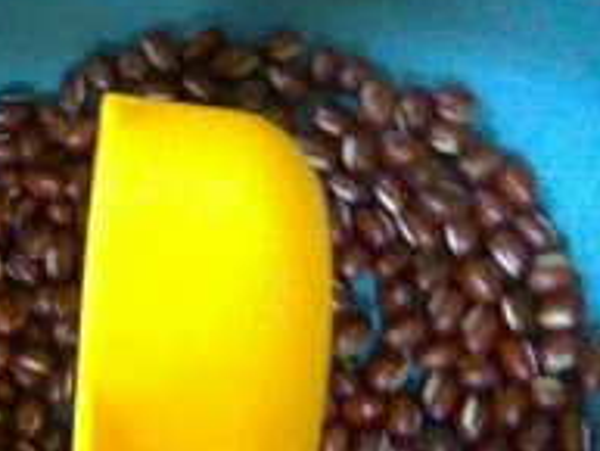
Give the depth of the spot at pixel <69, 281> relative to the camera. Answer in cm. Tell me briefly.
The estimated depth of the spot at pixel <69, 281> from the camera is 16.9 centimeters.
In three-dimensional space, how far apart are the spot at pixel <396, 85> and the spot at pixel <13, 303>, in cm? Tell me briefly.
Between the spot at pixel <396, 85> and the spot at pixel <13, 303>, the distance is 7.5 centimeters.
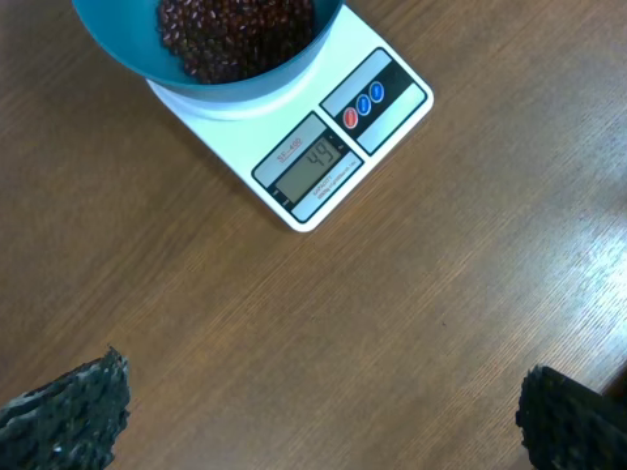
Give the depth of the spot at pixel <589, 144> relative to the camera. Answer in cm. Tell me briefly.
The estimated depth of the spot at pixel <589, 144> from the camera is 33.5 centimeters.
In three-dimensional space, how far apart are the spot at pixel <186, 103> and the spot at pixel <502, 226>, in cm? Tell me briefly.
Between the spot at pixel <186, 103> and the spot at pixel <502, 226>, the distance is 25.7 centimeters.
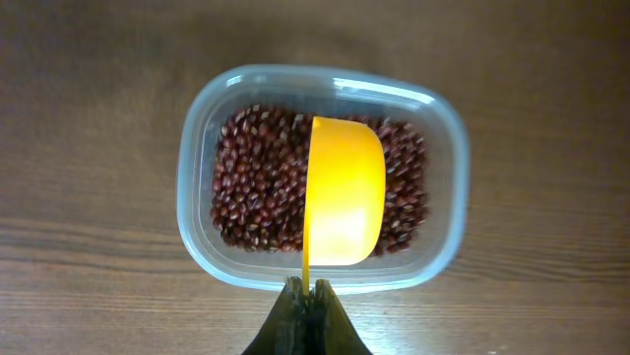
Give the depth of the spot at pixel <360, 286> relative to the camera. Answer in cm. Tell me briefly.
The estimated depth of the spot at pixel <360, 286> from the camera is 17.6 centimeters.
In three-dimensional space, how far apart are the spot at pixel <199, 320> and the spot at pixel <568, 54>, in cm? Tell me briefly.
Between the spot at pixel <199, 320> and the spot at pixel <568, 54>, the distance is 39.1 centimeters.
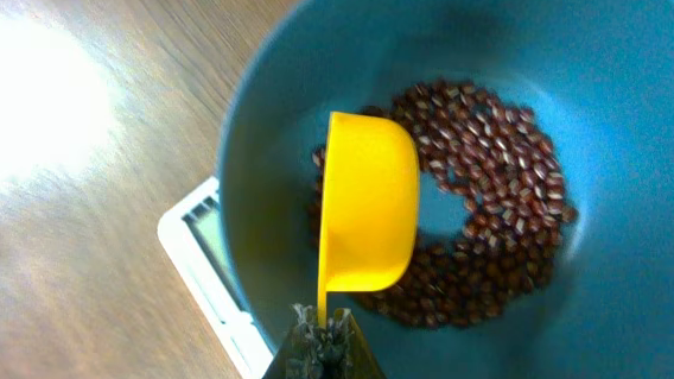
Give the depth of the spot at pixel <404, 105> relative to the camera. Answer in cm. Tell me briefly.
The estimated depth of the spot at pixel <404, 105> from the camera is 18.8 centimeters.
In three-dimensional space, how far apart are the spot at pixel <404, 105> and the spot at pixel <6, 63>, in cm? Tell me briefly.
Between the spot at pixel <404, 105> and the spot at pixel <6, 63>, the distance is 28.6 centimeters.
